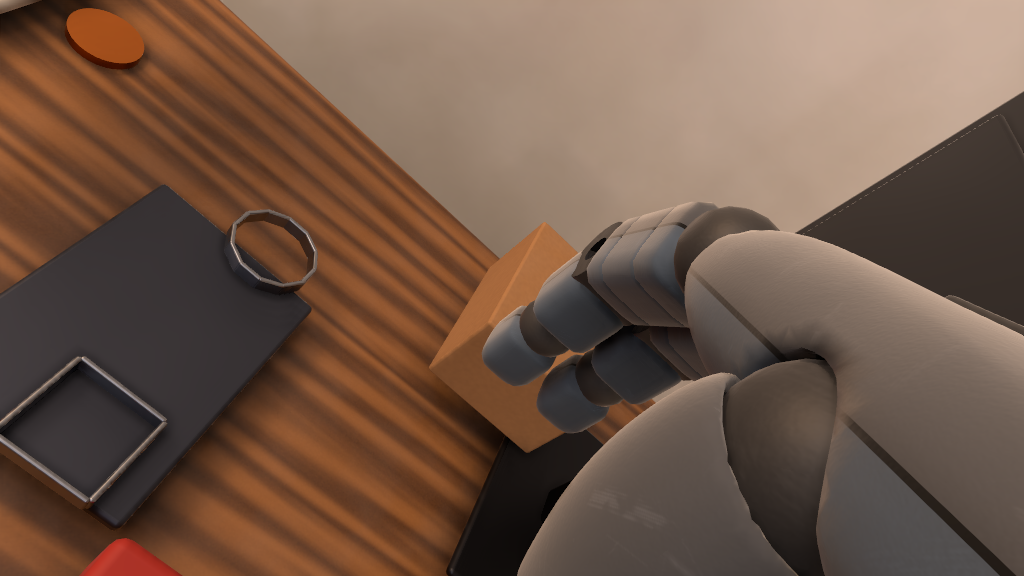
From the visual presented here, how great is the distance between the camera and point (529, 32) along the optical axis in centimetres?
91.4

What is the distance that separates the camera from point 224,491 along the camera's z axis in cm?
50.1

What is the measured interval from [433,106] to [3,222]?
613mm

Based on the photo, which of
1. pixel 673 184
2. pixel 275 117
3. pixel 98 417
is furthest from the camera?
pixel 673 184

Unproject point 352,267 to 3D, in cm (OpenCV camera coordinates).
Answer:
(-15.0, -1.9, 67.7)

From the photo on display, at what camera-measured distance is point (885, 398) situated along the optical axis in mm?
61

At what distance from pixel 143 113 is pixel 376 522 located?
15.61 inches

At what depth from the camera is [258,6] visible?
39.99 inches

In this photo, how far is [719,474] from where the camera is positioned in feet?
0.23

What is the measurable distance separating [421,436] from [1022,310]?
1.462ft

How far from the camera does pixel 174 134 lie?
0.62m

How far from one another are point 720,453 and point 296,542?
50.6 cm

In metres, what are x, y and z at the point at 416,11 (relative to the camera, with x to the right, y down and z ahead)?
(-0.126, -0.364, 0.946)

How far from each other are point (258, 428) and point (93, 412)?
0.12m

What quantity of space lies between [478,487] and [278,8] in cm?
74.0

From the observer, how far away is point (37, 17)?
1.955ft

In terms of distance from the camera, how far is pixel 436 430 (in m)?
0.64

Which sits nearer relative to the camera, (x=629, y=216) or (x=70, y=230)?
(x=70, y=230)

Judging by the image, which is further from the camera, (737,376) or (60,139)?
(60,139)

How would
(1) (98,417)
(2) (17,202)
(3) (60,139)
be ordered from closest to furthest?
1. (1) (98,417)
2. (2) (17,202)
3. (3) (60,139)

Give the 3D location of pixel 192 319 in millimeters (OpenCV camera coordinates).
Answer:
(-229, 23, 514)

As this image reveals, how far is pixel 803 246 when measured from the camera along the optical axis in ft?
0.31

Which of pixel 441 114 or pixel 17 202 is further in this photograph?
pixel 441 114
